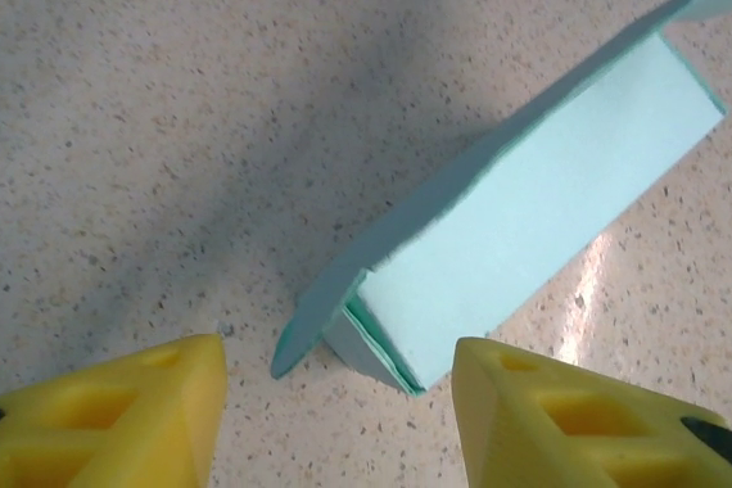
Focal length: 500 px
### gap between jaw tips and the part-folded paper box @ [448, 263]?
That's about 6.0 centimeters.

